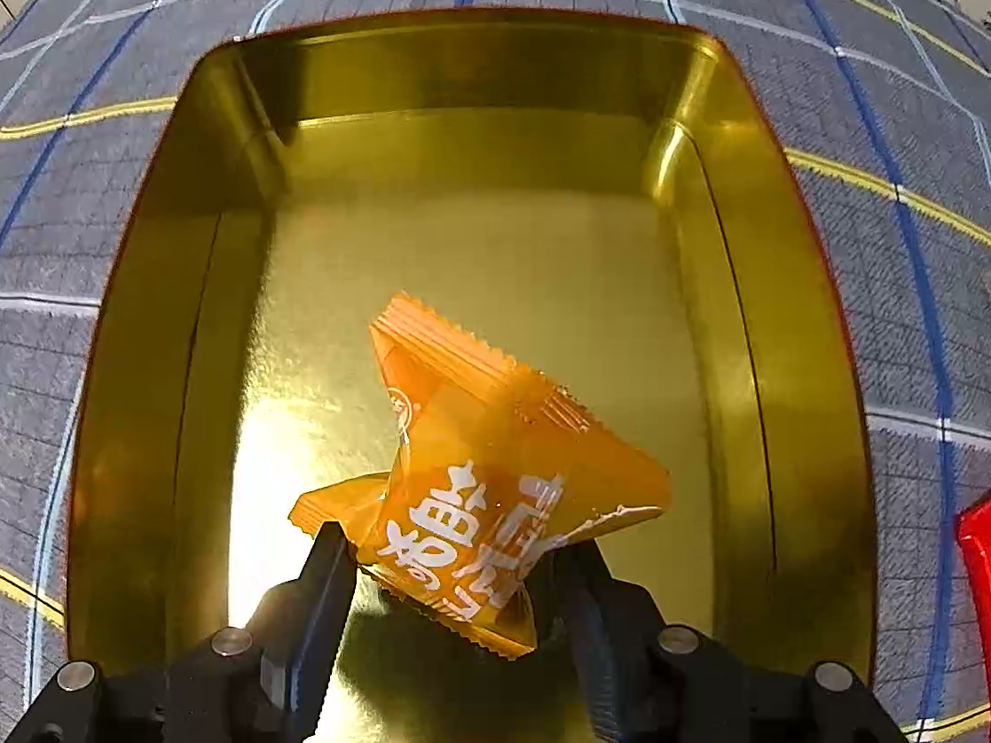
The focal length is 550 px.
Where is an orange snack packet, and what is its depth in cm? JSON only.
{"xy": [505, 473], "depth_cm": 9.5}
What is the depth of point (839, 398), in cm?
10.4
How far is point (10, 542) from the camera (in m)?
0.15
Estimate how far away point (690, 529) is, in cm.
14.0
